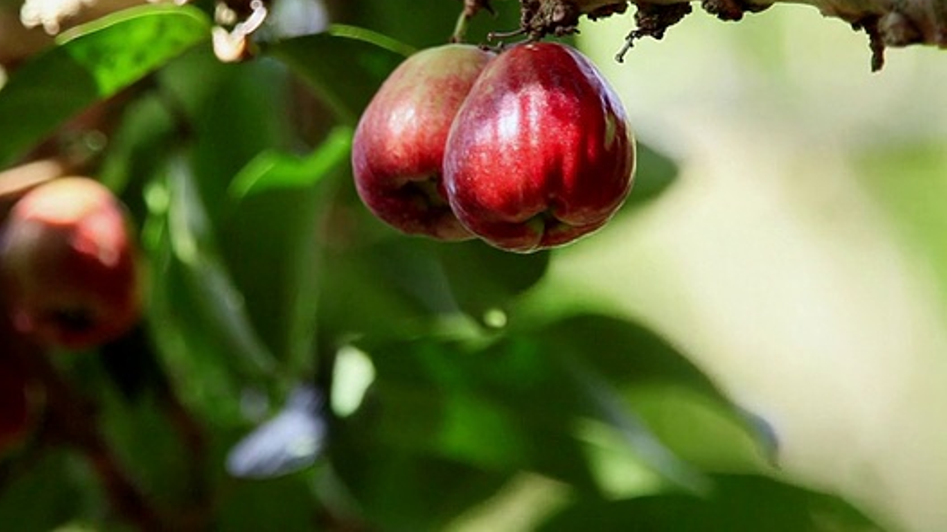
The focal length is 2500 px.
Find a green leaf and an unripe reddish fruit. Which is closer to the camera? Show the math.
Green leaf: pixel (81, 78), depth ≈ 86.4 cm
Unripe reddish fruit: pixel (539, 150), depth ≈ 67.2 cm
Depths: 67.2 < 86.4
Closer to the camera: unripe reddish fruit
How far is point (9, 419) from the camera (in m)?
1.018
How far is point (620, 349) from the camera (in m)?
1.063
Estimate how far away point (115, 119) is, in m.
1.056
